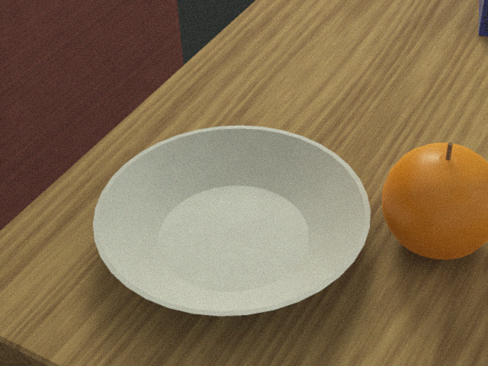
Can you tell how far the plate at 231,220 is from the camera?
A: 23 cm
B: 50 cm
B: 50 cm
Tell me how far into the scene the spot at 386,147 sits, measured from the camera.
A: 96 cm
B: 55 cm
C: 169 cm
B: 55 cm
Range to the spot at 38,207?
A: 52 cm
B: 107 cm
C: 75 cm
A: 52 cm
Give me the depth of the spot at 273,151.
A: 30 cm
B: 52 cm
B: 52 cm
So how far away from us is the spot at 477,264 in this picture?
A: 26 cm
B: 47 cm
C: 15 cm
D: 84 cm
B: 47 cm
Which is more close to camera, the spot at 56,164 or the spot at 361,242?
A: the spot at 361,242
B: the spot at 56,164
A: the spot at 361,242
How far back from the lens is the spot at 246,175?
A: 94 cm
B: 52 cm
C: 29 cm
B: 52 cm
